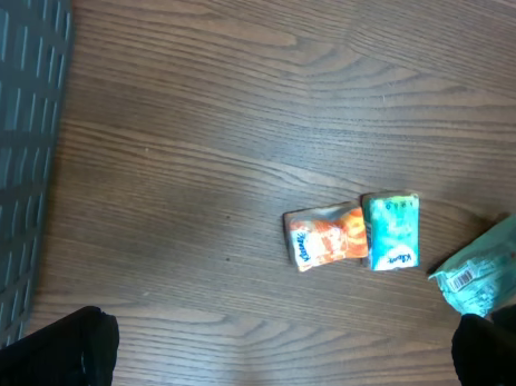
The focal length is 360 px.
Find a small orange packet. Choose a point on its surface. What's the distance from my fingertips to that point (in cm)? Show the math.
Where the fingertips would meet: at (278, 328), depth ≈ 9.5 cm
Small orange packet: at (325, 229), depth ≈ 34.1 cm
Forward = object depth - fingertip depth = 34.1 - 9.5 = 24.6 cm
Right of the fingertips ≈ 4.3 cm
Down from the fingertips ≈ -0.7 cm
Total distance = √(forward² + right² + down²) = √(24.6² + 4.3² + (-0.7)²) = 25.0 cm
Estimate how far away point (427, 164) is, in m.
0.381
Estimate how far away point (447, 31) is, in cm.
36.7
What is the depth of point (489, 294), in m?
0.375
